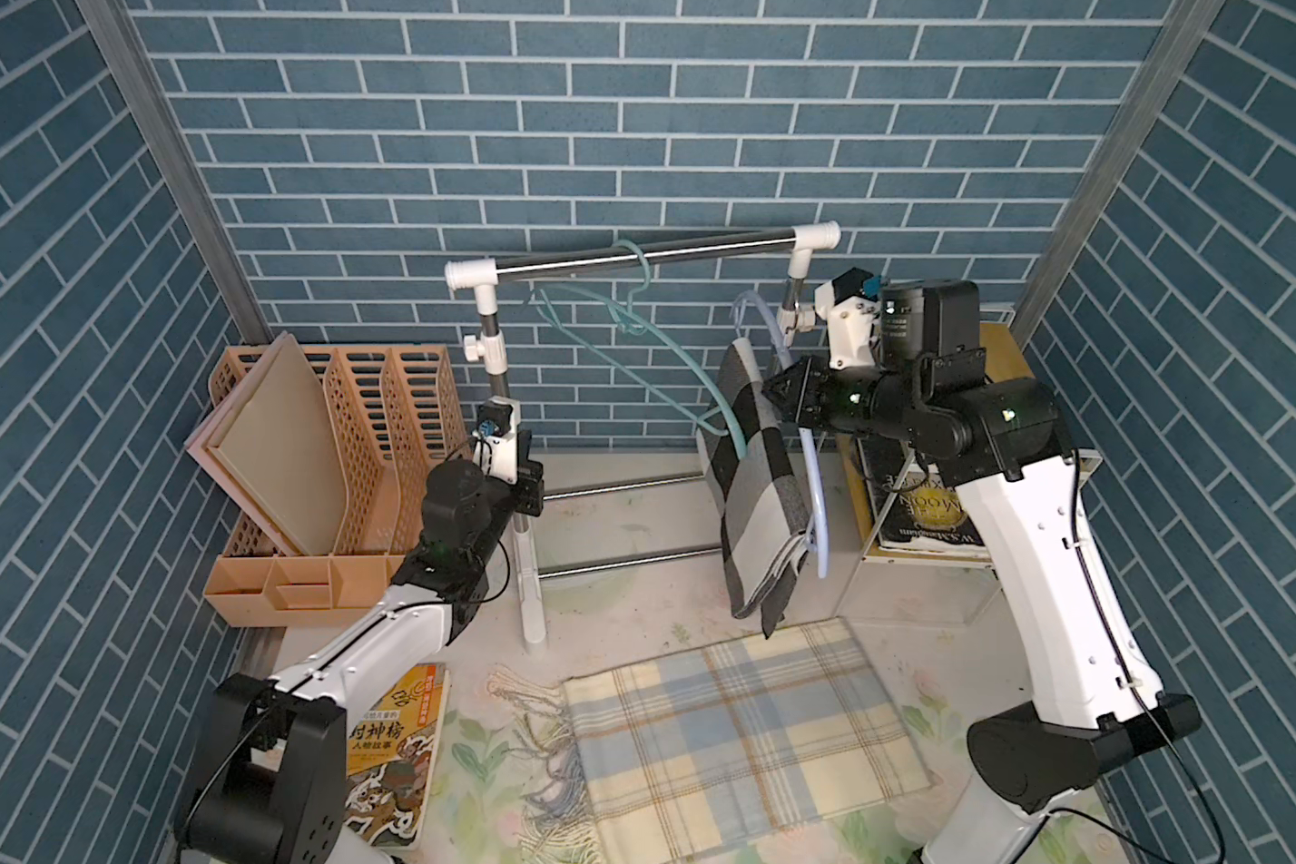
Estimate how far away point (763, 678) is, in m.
0.939
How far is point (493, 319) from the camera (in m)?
0.757
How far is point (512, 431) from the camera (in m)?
0.721
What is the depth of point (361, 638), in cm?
54.2
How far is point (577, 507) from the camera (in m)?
1.151
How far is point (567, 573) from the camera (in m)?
1.038
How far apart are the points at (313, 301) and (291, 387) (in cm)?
14.7
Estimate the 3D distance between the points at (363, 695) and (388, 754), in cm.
40.7
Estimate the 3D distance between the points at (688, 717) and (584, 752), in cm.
14.9
